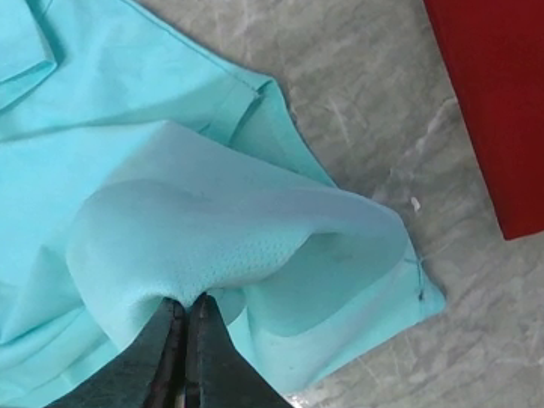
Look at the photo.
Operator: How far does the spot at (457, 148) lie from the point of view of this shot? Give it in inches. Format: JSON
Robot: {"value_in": 12.8}
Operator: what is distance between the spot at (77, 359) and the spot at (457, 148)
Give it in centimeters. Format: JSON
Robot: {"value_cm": 24.9}
